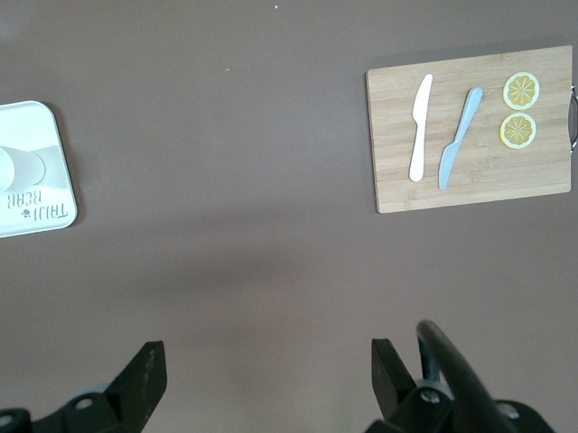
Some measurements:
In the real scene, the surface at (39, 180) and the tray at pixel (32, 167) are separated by 4.0 cm, point to point.
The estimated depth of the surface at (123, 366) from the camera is 66.4 cm.
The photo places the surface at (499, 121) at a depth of 58.0 cm.
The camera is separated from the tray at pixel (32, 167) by 57.1 cm.
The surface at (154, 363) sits 13.8 cm from the camera.
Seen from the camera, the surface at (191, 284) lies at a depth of 63.7 cm.
